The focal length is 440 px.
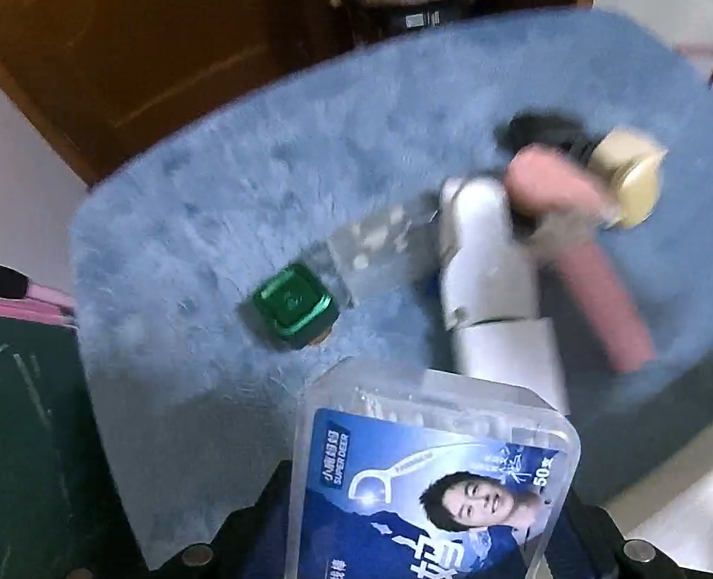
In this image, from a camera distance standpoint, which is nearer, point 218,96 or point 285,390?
point 285,390

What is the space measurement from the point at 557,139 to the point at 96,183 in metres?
1.41

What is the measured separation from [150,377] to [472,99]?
1.051 ft

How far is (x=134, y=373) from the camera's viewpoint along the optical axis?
269 mm

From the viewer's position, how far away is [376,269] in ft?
0.89

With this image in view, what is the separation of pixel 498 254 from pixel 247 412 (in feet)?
0.56

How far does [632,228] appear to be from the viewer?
25.9 centimetres

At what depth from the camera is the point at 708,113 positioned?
30.3 centimetres

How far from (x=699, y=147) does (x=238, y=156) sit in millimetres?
398

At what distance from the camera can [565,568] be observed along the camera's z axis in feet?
0.23

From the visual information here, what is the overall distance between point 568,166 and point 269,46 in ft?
3.88

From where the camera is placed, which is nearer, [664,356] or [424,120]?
[664,356]

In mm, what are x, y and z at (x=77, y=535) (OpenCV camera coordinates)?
(-274, 211, 297)

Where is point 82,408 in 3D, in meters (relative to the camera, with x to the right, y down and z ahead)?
(-0.307, 0.115, 0.397)

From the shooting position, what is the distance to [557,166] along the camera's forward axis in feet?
0.82

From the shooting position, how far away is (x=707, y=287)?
236 millimetres

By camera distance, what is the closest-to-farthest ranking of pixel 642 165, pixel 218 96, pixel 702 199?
pixel 642 165
pixel 702 199
pixel 218 96

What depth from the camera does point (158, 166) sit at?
0.35m

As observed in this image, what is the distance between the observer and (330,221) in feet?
0.96

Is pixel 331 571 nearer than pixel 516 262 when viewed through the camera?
Yes

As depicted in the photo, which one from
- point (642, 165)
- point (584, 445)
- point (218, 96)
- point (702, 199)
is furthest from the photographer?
point (218, 96)

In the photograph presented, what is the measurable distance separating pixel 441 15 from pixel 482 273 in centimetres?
85.9

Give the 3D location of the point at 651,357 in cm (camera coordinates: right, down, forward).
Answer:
(17.1, 3.5, 20.9)
